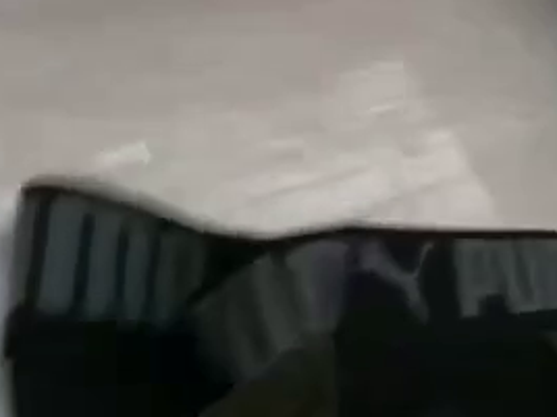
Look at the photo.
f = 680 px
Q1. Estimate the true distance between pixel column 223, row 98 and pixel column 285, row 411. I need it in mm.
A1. 152mm

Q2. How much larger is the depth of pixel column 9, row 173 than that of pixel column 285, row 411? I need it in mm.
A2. 93mm

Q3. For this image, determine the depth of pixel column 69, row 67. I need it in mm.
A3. 190mm

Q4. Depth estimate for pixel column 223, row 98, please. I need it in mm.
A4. 215mm

